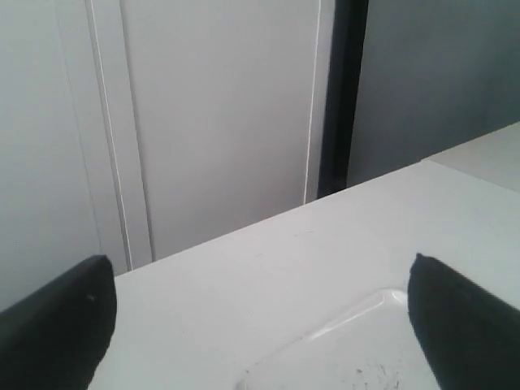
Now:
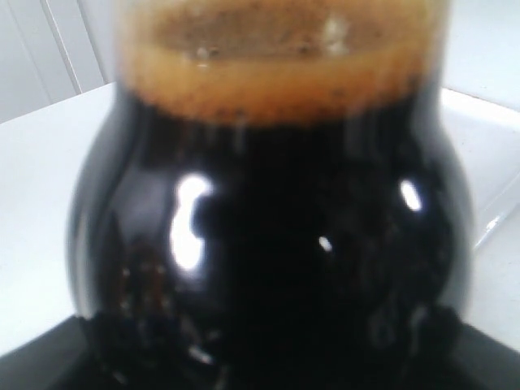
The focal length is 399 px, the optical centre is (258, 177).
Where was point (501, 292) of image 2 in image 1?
out of view
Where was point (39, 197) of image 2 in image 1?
out of view
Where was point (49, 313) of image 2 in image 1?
out of view
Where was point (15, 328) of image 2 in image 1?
out of view
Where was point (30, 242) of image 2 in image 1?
out of view
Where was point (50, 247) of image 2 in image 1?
out of view
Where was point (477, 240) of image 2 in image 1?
out of view
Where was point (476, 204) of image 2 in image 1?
out of view
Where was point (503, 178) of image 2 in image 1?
out of view
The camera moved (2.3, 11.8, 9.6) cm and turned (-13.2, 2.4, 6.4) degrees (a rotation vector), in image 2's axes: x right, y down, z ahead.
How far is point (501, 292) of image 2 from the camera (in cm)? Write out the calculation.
In image 1: out of view, so can't triangulate
Depth ~ 23.2 cm
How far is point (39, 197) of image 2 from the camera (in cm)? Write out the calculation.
In image 1: out of view, so can't triangulate
Depth ~ 33.2 cm
